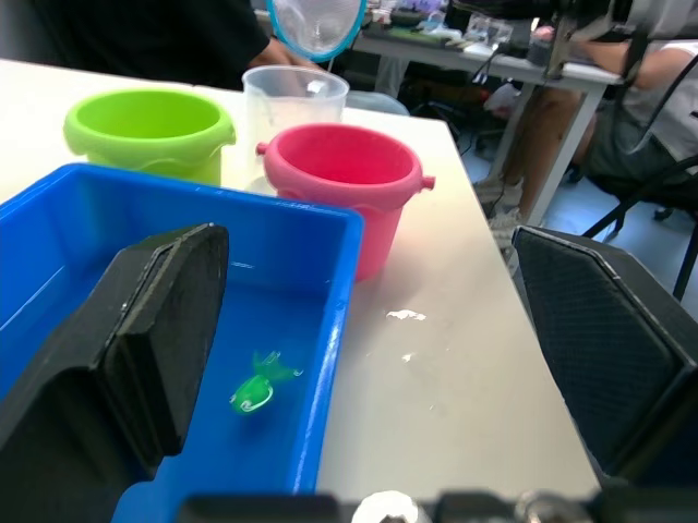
Need the closer of pixel <112, 175> and the green fish near <260, 388> to the camera. Answer: The green fish near <260, 388> is closest.
Depth-wise, which is further back, pixel <375, 150> or pixel <163, 390>? Answer: pixel <375, 150>
When you look at this picture and think about how far things are from the camera, which would you say is nearer, pixel <386, 299> or pixel <437, 50>? Answer: Pixel <386, 299> is closer to the camera.
What is the depth value of pixel <119, 275>? Answer in m. A rough figure will do. Answer: Roughly 0.07 m.
